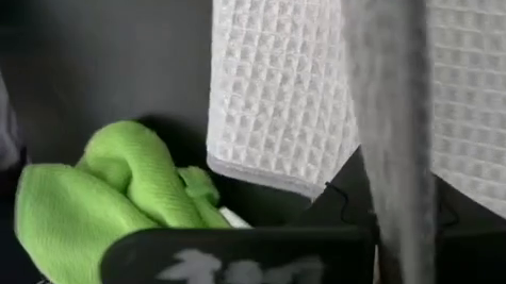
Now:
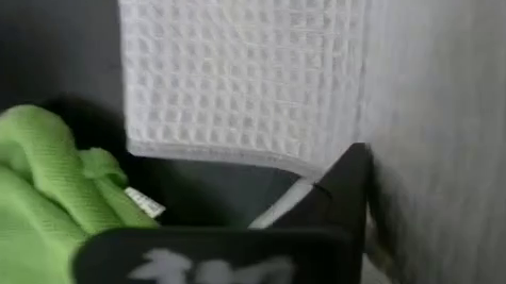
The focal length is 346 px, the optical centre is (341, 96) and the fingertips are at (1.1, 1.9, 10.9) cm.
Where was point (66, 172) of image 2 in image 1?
[170, 190]
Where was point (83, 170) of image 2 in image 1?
[186, 189]
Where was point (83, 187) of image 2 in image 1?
[185, 206]
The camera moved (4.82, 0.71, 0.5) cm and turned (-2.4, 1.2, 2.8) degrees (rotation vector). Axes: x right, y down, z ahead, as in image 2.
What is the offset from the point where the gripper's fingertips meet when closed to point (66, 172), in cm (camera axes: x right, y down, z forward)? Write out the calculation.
In image 1: (170, 190)
Lens distortion: small
With the camera's turn undone = (170, 190) rotated by (2.4, -1.2, -2.8) degrees = (167, 184)
Disparity in x = 167 − 66 = 101 px
Pixels from centre = 167 − 341 = -174 px
Depth = (focal length × move right − pixels from centre × move ahead) / disparity = (346 × 4.82 − (-174) × 0.5) / 101 = (1667.72 − (-87)) / 101 = 1754.72 / 101 = 17.4 cm
Right of the camera ≈ -14.0 cm
Down from the camera ≈ 3.9 cm
From the fingertips = (right, down, depth) − fingertips = (-14.0, 3.9, 17.4) − (1.1, 1.9, 10.9) = (-15.1, 2.0, 6.5) cm
Is that point where the fingertips would close? no
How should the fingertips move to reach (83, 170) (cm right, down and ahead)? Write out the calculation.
In image 1: (186, 189)
Lens distortion: small
With the camera's turn undone = (186, 189) rotated by (2.4, -1.2, -2.8) degrees = (183, 182)
Disparity in x = 183 − 83 = 100 px
Pixels from centre = 183 − 341 = -158 px
Depth = (focal length × move right − pixels from centre × move ahead) / disparity = (346 × 4.82 − (-158) × 0.5) / 100 = (1667.72 − (-79)) / 100 = 1746.72 / 100 = 17.5 cm
Right of the camera ≈ -13.2 cm
Down from the camera ≈ 3.8 cm
From the fingertips = (right, down, depth) − fingertips = (-13.2, 3.8, 17.5) − (1.1, 1.9, 10.9) = (-14.3, 1.9, 6.6) cm
Is that point where the fingertips would close? no
